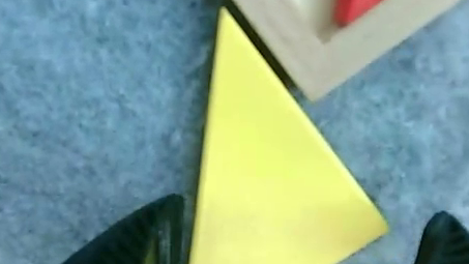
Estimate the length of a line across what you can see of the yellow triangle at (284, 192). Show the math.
Actual size ≈ 4.3 cm
Opposite edges: (199, 182), (374, 203)
Apparent size = √((374 - 199)² + (203 - 182)²) = 176 px
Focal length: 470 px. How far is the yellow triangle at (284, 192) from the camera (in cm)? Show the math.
Distance from the camera = focal length × actual size / apparent size = 470 × 4.3 / 176 = 11.5 cm
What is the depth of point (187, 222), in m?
0.123
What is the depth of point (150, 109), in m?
0.112
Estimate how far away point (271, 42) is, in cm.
9.9
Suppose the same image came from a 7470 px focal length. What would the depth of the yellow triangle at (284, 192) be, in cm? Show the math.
Distance from the camera = focal length × actual size / apparent size = 7470 × 4.3 / 176 = 182.5 cm
